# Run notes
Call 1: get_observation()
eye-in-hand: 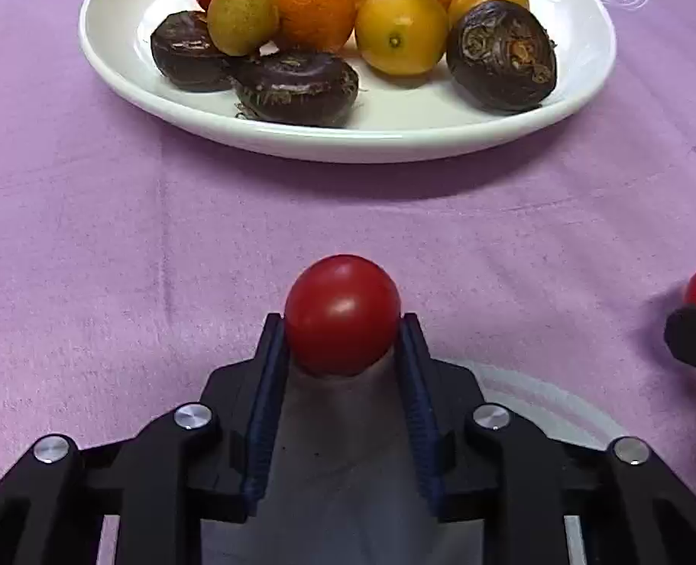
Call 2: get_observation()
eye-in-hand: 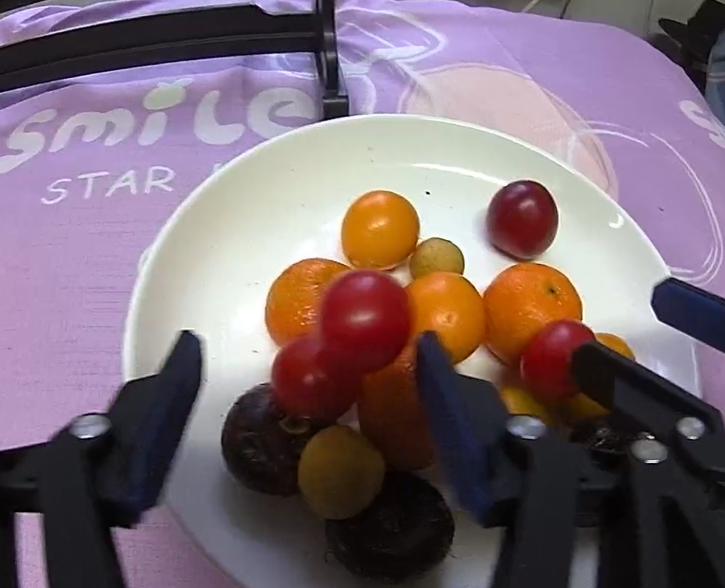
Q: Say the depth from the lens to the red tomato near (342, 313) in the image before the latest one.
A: 0.108 metres
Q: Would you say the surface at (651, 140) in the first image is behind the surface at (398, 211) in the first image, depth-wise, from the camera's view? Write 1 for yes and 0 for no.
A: 1
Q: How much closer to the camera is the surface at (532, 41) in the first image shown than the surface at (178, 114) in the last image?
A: 0.117 metres
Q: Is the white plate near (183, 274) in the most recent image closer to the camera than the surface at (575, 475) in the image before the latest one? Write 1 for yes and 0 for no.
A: 0
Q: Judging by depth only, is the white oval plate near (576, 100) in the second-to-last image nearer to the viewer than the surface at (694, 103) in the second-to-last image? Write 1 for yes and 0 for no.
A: 1
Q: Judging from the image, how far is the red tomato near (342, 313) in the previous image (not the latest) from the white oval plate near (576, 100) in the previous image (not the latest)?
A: 0.105 metres
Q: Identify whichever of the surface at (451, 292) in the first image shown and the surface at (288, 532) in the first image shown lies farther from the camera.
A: The surface at (451, 292) in the first image shown
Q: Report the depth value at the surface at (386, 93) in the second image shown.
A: 0.302 metres
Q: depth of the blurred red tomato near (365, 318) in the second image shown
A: 0.111 metres
